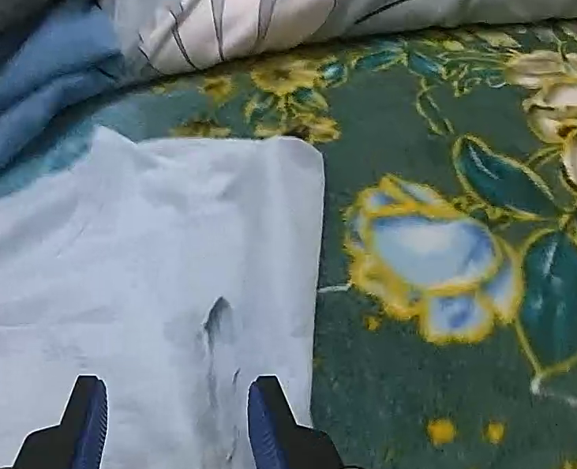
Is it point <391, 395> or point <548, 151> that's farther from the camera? point <548, 151>
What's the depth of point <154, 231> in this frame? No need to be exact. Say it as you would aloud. two hundred eight millimetres
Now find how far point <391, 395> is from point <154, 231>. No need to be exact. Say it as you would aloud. one hundred twenty-two millimetres
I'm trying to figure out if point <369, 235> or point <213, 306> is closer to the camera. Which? point <213, 306>
